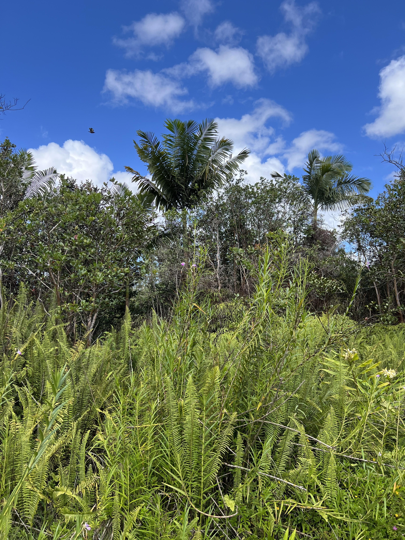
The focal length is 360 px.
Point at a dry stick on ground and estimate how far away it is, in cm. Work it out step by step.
Pixel: (268, 476)
Opposite edges: (223, 463), (305, 488)
Span in the image = √((305 - 223)² + (488 - 463)²) = 86 px
Actual span ≈ 43.4 cm
Distance = focal length × actual span / span in the image = 360 × 43.4 / 86 = 181.7 cm
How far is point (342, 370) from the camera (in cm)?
217.1
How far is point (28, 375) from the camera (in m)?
2.63
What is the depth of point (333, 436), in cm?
200.8
